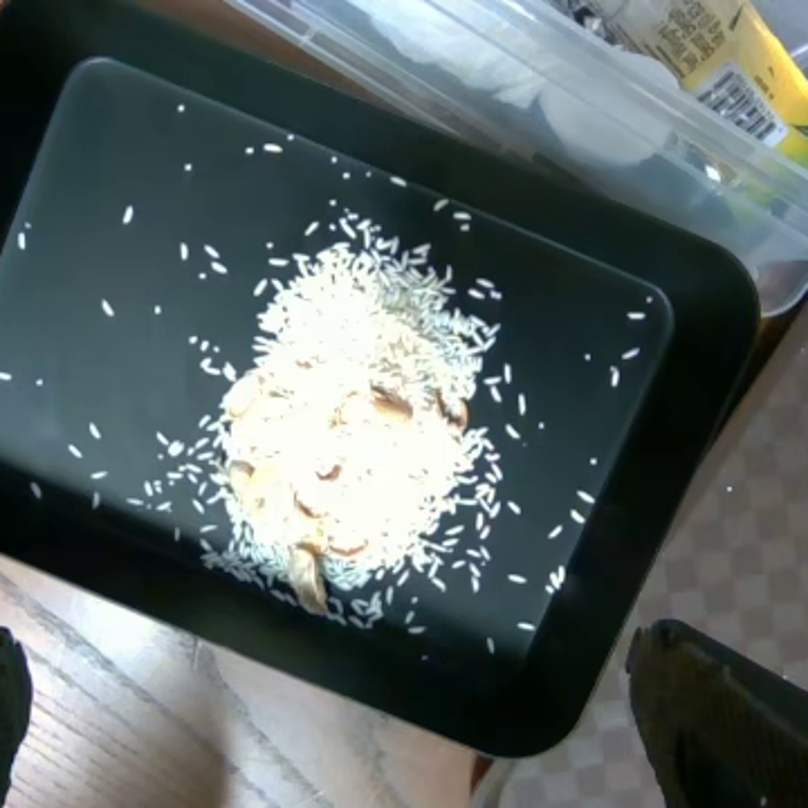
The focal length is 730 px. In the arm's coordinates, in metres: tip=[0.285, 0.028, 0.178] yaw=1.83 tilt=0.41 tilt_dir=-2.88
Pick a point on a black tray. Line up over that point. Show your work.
Black tray: pixel (115, 102)
Where the gripper would land: (319, 471)
Gap right in the picture ≈ -0.079 m
Gap up in the picture ≈ 0.138 m
Picture right, in the arm's axes = (cos(yaw), sin(yaw)) = (cos(1.83), sin(1.83)) = (-0.256, 0.967)
Picture up, in the arm's axes = (-sin(yaw), cos(yaw)) = (-0.967, -0.256)
Move = gap right · picture right + gap up · picture up = -0.079 · (-0.256, 0.967) + 0.138 · (-0.967, -0.256) = (-0.113, -0.112) m
Target = tip + move = (0.285, 0.028) + (-0.113, -0.112) = (0.172, -0.084) m
Length of the move = √((-0.113)² + (-0.112)²) = 0.159 m
Lined up before the move (within 0.02 m)? 0.159 ≥ 0.02, so no
